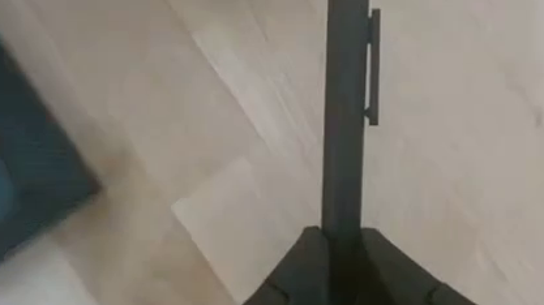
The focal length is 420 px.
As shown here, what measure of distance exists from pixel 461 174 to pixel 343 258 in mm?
91

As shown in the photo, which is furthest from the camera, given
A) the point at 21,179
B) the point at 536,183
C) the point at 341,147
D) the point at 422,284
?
the point at 536,183

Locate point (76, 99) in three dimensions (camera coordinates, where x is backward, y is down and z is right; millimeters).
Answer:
(-177, -21, -79)

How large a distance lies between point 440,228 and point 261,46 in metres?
0.102

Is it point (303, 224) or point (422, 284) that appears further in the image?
point (303, 224)

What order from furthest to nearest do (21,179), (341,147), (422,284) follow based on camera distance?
(21,179) → (341,147) → (422,284)

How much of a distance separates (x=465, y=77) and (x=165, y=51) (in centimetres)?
12.1

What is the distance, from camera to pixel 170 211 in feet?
0.559

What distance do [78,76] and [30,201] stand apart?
0.068 m

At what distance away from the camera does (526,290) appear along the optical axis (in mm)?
156

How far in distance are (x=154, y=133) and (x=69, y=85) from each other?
0.133ft

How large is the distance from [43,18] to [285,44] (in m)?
0.100

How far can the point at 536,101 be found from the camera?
0.529 feet

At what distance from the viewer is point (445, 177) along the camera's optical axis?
0.532 ft

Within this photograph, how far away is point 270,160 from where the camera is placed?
6.63 inches

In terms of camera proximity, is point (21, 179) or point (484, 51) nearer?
point (21, 179)

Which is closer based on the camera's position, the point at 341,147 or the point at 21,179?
the point at 341,147

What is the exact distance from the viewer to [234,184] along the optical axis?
169mm

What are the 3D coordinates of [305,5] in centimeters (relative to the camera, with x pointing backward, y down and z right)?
(-17.2, -5.8, 1.4)

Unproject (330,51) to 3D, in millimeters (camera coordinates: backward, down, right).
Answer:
(-97, -23, 14)

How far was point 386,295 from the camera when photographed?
0.224 feet

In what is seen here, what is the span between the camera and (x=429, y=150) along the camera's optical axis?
16.4 cm

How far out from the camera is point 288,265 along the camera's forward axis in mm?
79
